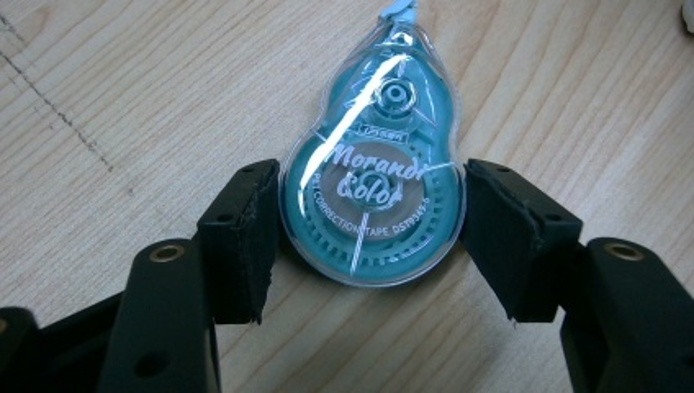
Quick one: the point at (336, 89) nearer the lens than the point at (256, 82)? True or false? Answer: true
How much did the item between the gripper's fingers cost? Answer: Can't tell from the photo.
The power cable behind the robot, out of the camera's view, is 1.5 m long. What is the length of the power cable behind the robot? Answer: The power cable behind the robot is 1.5 m long.
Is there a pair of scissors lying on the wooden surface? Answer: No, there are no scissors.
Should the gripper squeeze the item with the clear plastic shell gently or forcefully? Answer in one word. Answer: Gently
